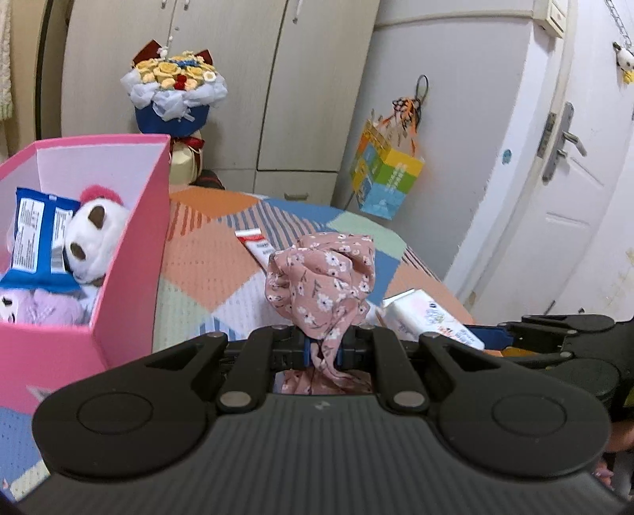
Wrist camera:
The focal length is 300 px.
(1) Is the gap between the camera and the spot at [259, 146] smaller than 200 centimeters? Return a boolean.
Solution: true
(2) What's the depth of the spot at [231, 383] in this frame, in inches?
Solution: 2.6
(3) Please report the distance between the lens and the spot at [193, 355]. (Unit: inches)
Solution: 3.2
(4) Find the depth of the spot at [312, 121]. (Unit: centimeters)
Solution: 100.4
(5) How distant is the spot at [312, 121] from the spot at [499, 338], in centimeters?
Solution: 97.2
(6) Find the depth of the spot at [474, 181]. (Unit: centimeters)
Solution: 60.8
